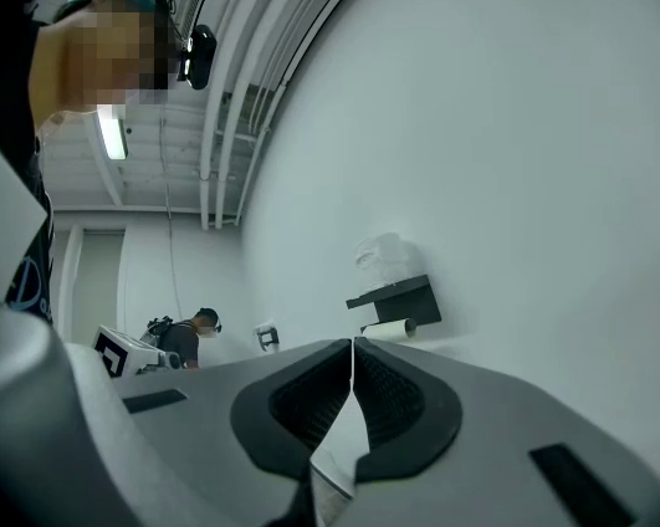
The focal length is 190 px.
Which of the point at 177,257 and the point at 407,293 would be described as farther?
the point at 177,257

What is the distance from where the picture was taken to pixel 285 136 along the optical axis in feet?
3.378

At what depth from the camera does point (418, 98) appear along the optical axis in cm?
30.6

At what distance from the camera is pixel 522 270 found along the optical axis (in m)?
0.201

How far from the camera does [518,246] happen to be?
0.666ft

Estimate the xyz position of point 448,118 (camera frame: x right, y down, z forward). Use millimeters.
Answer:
(229, -284, 262)

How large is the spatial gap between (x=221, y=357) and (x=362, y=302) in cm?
211.0

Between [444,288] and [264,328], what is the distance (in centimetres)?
118.4

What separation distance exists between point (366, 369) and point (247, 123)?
1824mm

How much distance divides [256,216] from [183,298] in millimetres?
1307

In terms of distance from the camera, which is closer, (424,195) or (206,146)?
(424,195)

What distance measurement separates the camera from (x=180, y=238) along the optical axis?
209.4cm

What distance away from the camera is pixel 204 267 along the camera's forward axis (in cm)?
211.3

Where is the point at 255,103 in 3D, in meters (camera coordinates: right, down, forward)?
(-0.596, -1.168, 1.086)

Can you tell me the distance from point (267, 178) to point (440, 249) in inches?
53.60

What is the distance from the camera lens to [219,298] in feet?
6.753

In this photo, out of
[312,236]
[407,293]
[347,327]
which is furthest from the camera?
[312,236]

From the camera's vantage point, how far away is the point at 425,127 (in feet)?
1.006

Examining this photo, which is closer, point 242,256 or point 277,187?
point 277,187

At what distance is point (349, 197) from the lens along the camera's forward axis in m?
0.536

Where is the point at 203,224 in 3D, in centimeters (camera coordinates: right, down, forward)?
(-164.1, -46.6, 218.4)

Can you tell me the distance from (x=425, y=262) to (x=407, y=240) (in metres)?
0.065

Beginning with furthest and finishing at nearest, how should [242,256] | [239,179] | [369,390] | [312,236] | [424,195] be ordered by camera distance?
1. [242,256]
2. [239,179]
3. [312,236]
4. [424,195]
5. [369,390]
